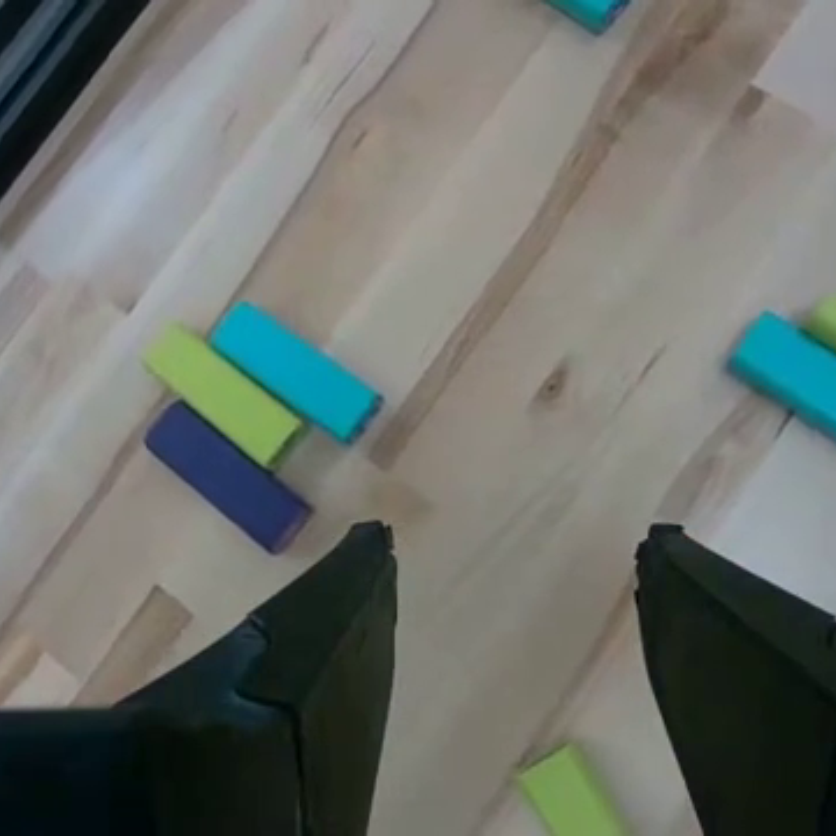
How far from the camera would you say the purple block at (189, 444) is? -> approximately 31 centimetres
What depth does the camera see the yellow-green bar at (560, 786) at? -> approximately 27 centimetres
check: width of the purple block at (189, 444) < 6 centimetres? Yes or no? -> yes
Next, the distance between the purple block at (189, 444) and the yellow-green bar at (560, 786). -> approximately 20 centimetres
